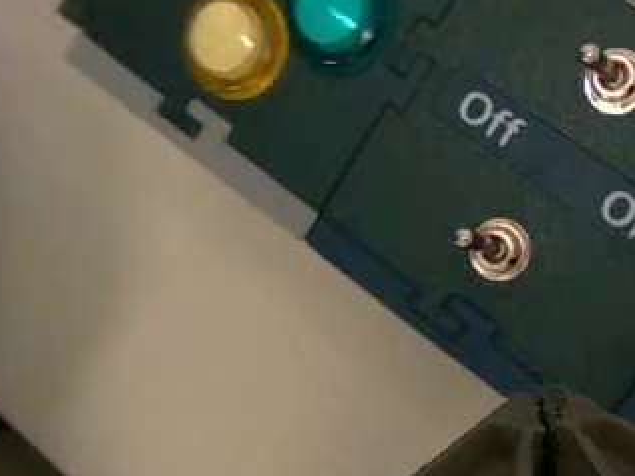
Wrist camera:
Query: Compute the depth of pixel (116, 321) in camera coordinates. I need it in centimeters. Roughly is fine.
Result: 37 centimeters
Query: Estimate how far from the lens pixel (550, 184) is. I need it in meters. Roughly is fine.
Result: 0.22 meters
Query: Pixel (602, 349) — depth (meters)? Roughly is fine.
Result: 0.21 meters
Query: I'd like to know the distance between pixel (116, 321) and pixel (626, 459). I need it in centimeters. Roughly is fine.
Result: 29 centimeters
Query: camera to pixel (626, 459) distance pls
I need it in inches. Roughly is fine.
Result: 4 inches
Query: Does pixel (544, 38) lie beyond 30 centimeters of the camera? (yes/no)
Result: no
